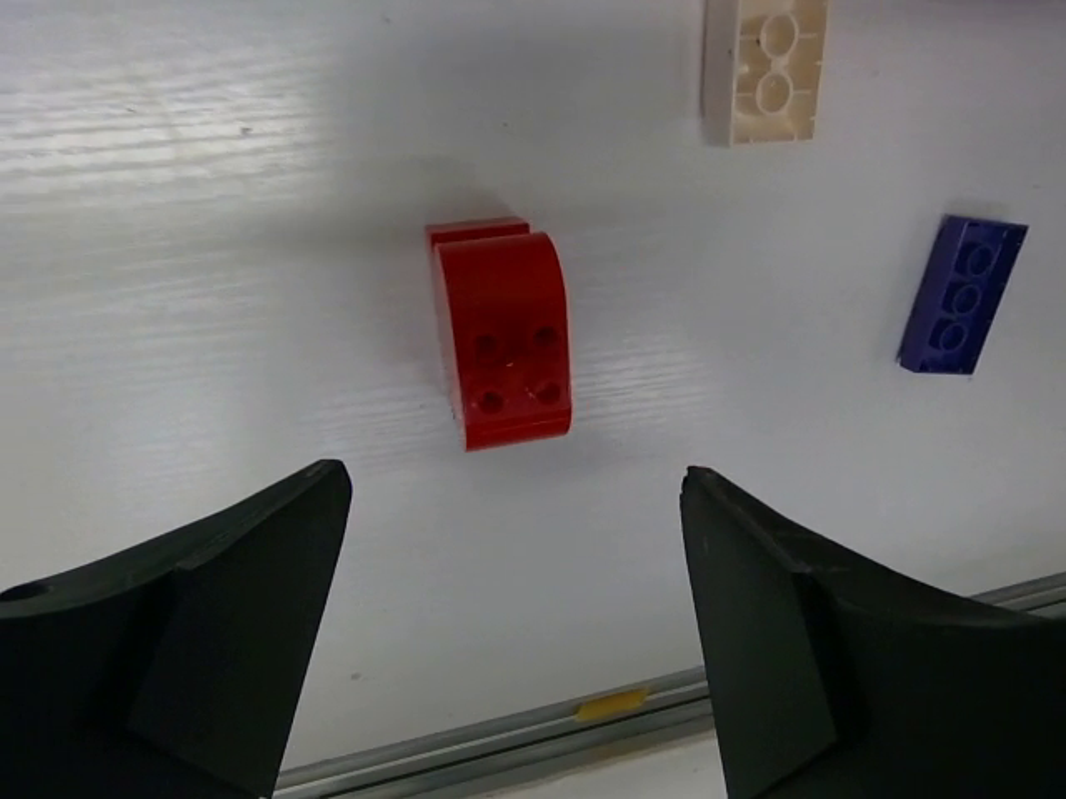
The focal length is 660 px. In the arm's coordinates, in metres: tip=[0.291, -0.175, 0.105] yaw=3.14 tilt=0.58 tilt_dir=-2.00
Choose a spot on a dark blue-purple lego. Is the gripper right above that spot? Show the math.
Dark blue-purple lego: at (975, 250)
Where the gripper would land: (477, 419)
Offset right in the picture ≈ 0.208 m
Offset up in the picture ≈ 0.035 m
Picture right, in the arm's axes = (cos(yaw), sin(yaw)) = (cos(3.14), sin(3.14)) = (-1.000, 0.002)
Picture up, in the arm's axes = (-sin(yaw), cos(yaw)) = (-0.002, -1.000)
Move = offset right × picture right + offset up × picture up = 0.208 × (-1.000, 0.002) + 0.035 × (-0.002, -1.000) = (-0.208, -0.035) m
Goal = tip + move = (0.291, -0.175) + (-0.208, -0.035) = (0.083, -0.210) m
Length of the move = √((-0.208)² + (-0.035)²) = 0.211 m
Lined up (within 0.02 m)? 0.211 ≥ 0.02, so no
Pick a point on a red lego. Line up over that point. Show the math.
Red lego: at (497, 273)
Where the gripper would land: (477, 419)
Offset right in the picture ≈ 0.007 m
Offset up in the picture ≈ 0.039 m
Picture right, in the arm's axes = (cos(yaw), sin(yaw)) = (cos(3.14), sin(3.14)) = (-1.000, 0.002)
Picture up, in the arm's axes = (-sin(yaw), cos(yaw)) = (-0.002, -1.000)
Move = offset right × picture right + offset up × picture up = 0.007 × (-1.000, 0.002) + 0.039 × (-0.002, -1.000) = (-0.007, -0.039) m
Goal = tip + move = (0.291, -0.175) + (-0.007, -0.039) = (0.284, -0.214) m
Length of the move = √((-0.007)² + (-0.039)²) = 0.040 m
Lined up already (within 0.02 m)? 0.040 ≥ 0.02, so no
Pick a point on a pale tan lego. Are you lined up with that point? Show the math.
Pale tan lego: at (763, 45)
Where the gripper would land: (477, 419)
Offset right in the picture ≈ 0.098 m
Offset up in the picture ≈ 0.101 m
Picture right, in the arm's axes = (cos(yaw), sin(yaw)) = (cos(3.14), sin(3.14)) = (-1.000, 0.002)
Picture up, in the arm's axes = (-sin(yaw), cos(yaw)) = (-0.002, -1.000)
Move = offset right × picture right + offset up × picture up = 0.098 × (-1.000, 0.002) + 0.101 × (-0.002, -1.000) = (-0.098, -0.101) m
Goal = tip + move = (0.291, -0.175) + (-0.098, -0.101) = (0.193, -0.276) m
Length of the move = √((-0.098)² + (-0.101)²) = 0.141 m
Lined up (within 0.02 m)? 0.141 ≥ 0.02, so no
